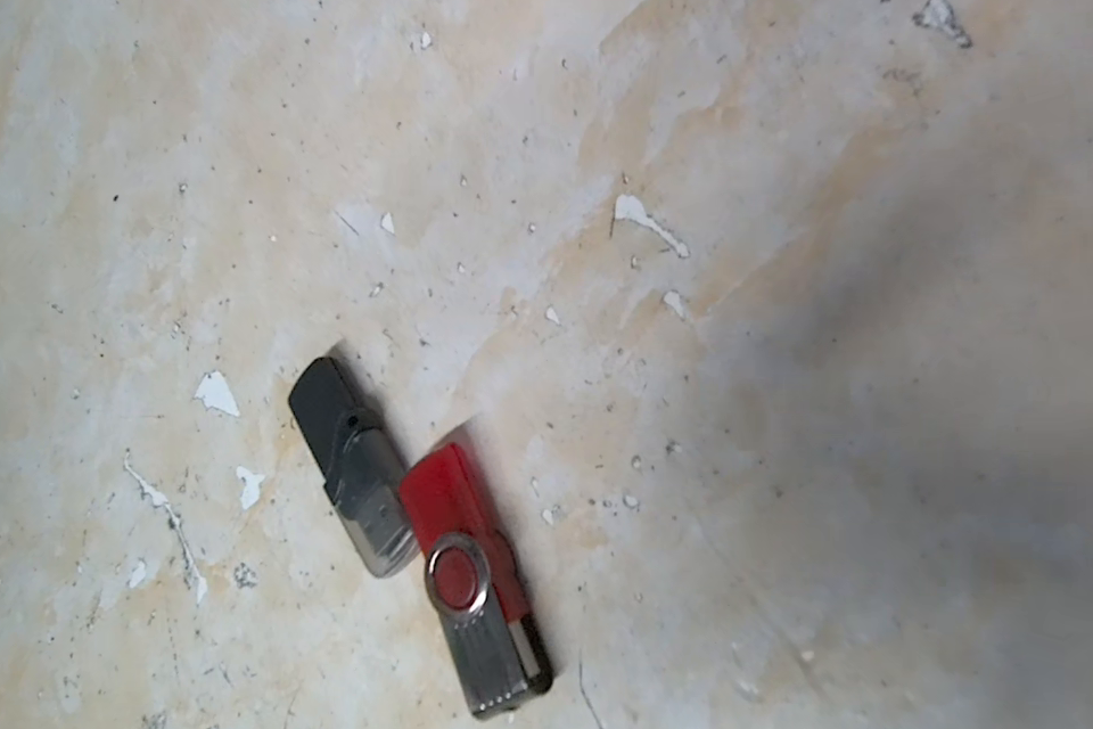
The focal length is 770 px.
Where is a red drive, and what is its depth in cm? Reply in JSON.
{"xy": [473, 582], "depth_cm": 16.5}
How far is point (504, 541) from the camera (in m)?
0.17
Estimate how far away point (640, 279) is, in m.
0.16
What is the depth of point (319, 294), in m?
0.20
